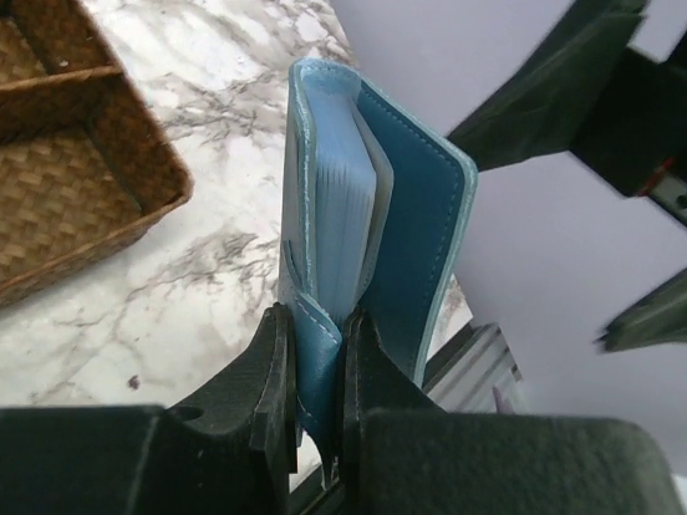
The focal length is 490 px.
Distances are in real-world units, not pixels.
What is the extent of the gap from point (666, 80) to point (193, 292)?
1.089 feet

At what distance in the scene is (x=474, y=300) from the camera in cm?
70.0

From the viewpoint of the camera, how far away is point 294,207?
0.376 feet

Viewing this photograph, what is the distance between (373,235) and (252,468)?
7.5cm

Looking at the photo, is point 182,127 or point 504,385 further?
point 504,385

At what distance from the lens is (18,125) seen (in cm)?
31.0

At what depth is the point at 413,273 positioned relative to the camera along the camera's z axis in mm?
129

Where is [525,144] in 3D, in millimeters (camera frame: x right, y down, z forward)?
(77, -47, 205)

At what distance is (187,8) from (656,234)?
55.9cm

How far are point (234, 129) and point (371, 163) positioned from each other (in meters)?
0.385

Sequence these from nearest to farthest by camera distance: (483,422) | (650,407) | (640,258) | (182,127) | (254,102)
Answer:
(483,422), (182,127), (254,102), (640,258), (650,407)

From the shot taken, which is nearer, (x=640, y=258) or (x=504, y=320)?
(x=640, y=258)

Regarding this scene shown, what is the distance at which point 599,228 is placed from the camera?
0.582 m

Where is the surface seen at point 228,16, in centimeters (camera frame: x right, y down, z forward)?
(-12.2, -25.5, 51.6)

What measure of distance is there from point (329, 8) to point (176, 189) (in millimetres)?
451

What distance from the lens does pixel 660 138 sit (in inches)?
7.50

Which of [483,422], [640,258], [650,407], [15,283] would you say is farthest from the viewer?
[650,407]

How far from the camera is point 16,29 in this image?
350mm

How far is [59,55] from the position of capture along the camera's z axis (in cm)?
33.8

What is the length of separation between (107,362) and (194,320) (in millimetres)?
73

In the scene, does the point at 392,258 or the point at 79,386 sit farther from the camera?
the point at 79,386

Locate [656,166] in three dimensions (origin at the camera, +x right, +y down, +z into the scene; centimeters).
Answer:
(12.6, -3.7, 19.4)

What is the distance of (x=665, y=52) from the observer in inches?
19.45
